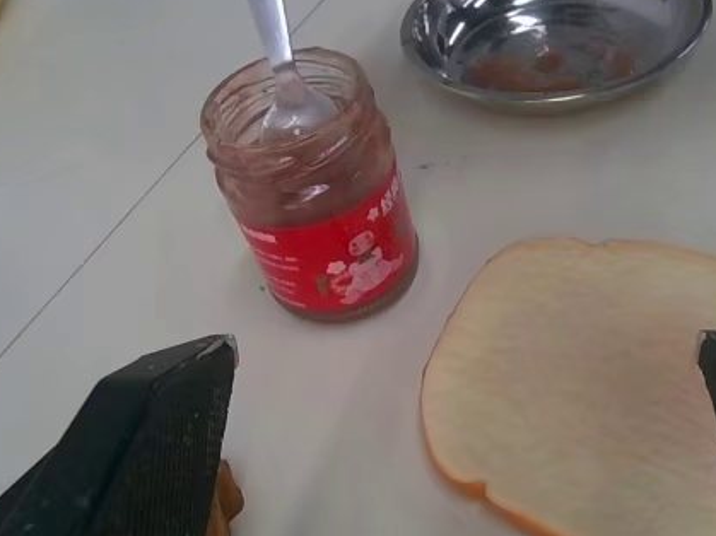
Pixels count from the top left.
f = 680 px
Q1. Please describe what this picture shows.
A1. A slice of bread lies on a white surface near an open glass jar with a red label and a metal utensil in it, with a shiny metal bowl behind and dark gripper fingers at the edges.

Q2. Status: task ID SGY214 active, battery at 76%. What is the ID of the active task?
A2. The active task ID is SGY214.

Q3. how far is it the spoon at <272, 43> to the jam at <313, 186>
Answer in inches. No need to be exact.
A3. About 2 inches

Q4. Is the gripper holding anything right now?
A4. The gripper's fingers are spread apart and it doesn't appear to be holding anything.

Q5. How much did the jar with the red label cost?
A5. I can't tell what the jar cost from this photo.

